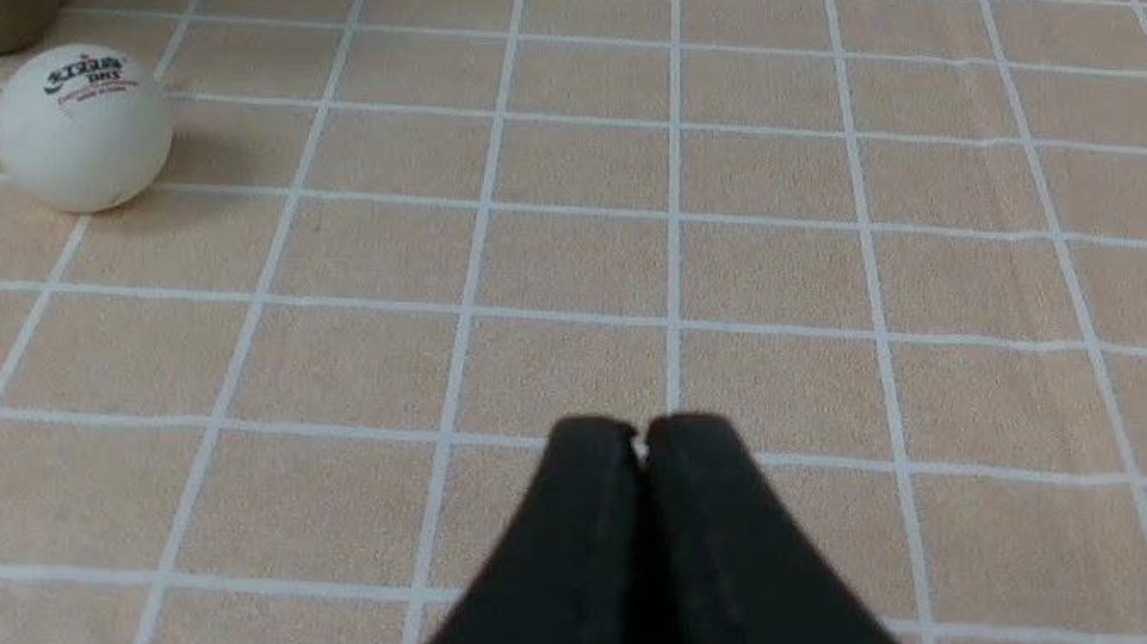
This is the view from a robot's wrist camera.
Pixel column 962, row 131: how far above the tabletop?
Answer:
Its height is 0 mm.
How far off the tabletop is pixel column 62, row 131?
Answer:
It's 30 mm up.
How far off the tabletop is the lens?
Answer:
The camera is at 239 mm.
